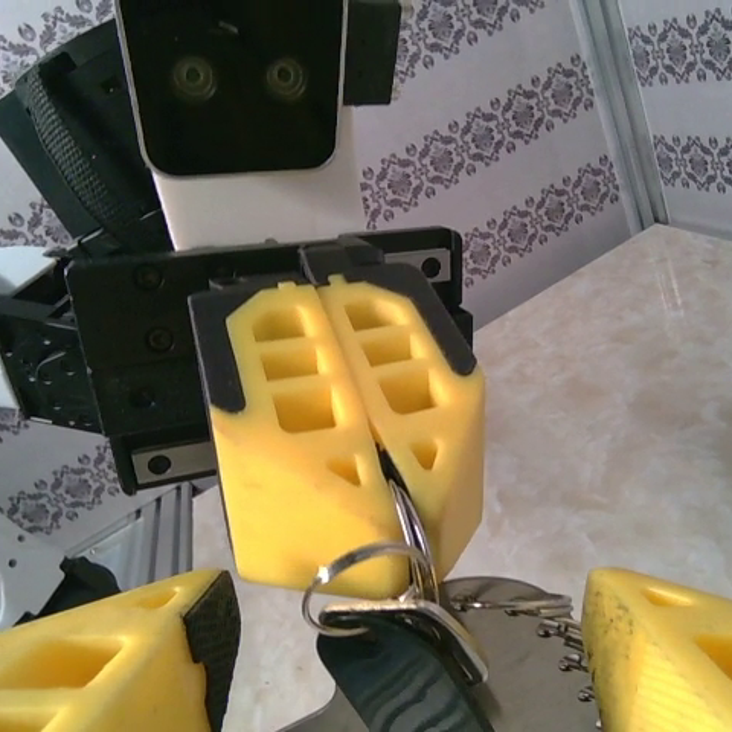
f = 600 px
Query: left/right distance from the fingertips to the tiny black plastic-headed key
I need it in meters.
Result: Close to 0.001 metres to the left.
